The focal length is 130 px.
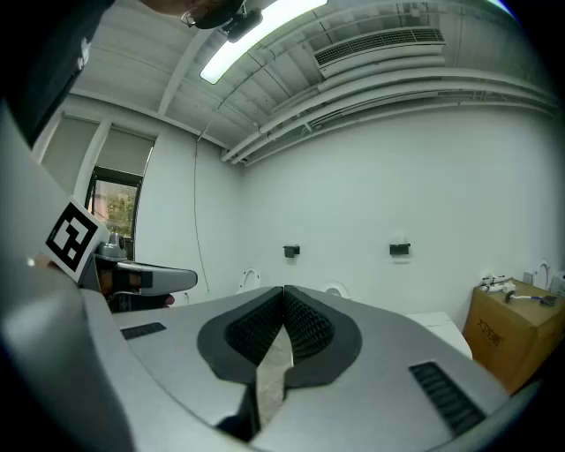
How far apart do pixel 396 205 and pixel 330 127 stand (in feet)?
3.765

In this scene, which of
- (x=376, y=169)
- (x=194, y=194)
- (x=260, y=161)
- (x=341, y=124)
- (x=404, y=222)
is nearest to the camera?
(x=404, y=222)

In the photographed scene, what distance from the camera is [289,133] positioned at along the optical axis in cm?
183.2

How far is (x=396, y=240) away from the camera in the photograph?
99.6cm

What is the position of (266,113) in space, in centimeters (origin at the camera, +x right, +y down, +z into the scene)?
(-24.4, -154.1, 156.5)

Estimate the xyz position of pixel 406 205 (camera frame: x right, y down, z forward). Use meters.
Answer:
(1.112, -0.165, 0.960)

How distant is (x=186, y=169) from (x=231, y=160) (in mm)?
776

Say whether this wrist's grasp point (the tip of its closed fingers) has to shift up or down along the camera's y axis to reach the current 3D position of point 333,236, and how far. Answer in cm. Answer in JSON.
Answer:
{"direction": "down", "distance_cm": 8.1}

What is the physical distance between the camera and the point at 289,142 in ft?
5.793

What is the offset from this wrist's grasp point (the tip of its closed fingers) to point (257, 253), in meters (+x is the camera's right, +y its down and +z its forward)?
(-0.397, 0.415, 1.909)

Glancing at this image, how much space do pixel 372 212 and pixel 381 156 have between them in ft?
1.944

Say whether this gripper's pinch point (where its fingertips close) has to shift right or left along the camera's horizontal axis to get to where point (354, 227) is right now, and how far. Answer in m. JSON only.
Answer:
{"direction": "right", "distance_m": 0.710}

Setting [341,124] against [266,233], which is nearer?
[341,124]

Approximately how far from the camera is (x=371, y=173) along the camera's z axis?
3.830 feet

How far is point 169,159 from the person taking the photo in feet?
4.733

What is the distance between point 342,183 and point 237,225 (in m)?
1.765

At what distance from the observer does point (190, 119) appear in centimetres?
143.5

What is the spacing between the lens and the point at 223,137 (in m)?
1.914

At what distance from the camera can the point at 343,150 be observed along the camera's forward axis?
134.9 cm

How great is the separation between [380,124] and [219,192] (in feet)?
7.888

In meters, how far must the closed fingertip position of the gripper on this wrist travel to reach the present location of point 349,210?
1.372

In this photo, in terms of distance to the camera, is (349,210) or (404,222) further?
(349,210)

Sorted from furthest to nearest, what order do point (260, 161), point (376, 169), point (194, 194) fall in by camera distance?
point (260, 161), point (194, 194), point (376, 169)

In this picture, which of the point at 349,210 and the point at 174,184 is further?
the point at 174,184

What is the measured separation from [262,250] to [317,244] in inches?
33.88

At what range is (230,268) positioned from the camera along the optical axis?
2.079 meters

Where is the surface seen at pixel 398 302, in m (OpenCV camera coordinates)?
(1.059, 0.728, 0.904)
